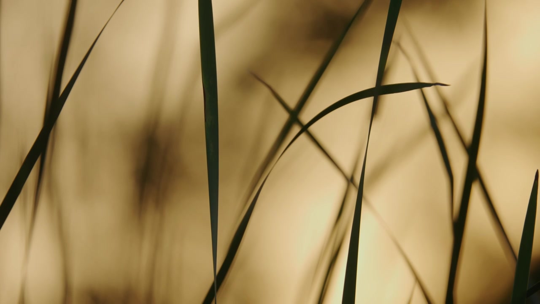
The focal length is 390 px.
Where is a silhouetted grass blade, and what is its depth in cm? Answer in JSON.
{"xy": [462, 139], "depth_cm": 22.8}
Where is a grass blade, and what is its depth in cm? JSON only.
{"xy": [470, 173], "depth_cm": 22.8}
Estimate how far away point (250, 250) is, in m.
0.236
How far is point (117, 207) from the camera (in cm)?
24.0
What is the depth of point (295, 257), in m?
0.236
